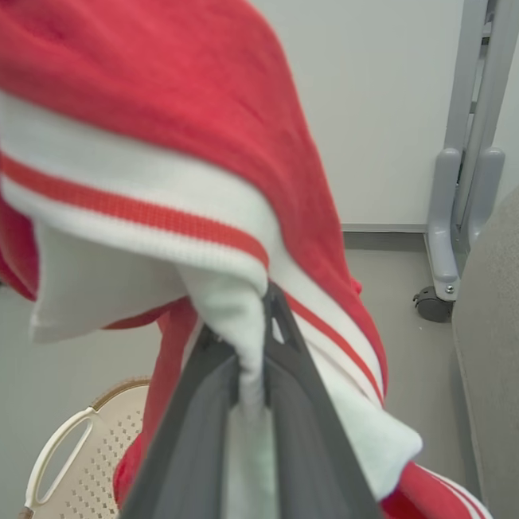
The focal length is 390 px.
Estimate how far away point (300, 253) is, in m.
0.102
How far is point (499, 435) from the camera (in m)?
0.327
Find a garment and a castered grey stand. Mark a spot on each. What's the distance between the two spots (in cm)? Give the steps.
Garment: at (99, 91), depth ≈ 6.3 cm
Castered grey stand: at (468, 162), depth ≈ 67.3 cm
Difference across the image ≈ 45.4 cm
Depth difference = 67.3 − 6.3 = 61.0 cm
Total distance = √(difference across the image² + depth difference²) = √(45.4² + 61.0²) = 76.0 cm
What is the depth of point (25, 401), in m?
0.681
